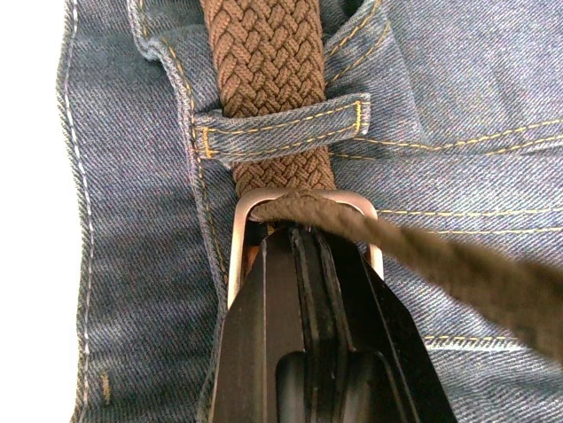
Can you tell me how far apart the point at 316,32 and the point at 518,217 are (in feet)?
0.271

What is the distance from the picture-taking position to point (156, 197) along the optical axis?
0.342 ft

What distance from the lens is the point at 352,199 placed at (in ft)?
0.300

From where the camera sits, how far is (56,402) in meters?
0.095

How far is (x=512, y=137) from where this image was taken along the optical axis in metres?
0.112

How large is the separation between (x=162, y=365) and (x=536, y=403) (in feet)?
0.342

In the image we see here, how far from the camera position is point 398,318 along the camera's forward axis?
62 millimetres

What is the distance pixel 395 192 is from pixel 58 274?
10.4 centimetres

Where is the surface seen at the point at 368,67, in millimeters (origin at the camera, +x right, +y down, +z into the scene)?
(27, -44, 106)

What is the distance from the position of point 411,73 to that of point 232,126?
65 millimetres

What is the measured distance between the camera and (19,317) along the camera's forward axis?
10.0cm

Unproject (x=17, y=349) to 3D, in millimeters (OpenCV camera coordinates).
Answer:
(-76, 40, 99)

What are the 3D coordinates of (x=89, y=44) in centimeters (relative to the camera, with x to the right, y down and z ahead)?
(-6.3, -5.5, 11.3)

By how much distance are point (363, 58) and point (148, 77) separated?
0.068m

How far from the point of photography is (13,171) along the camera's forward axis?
0.353 feet

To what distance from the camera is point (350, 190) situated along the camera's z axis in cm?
10.7

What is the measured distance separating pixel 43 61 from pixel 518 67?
16.1cm

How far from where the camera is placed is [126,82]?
0.110 m
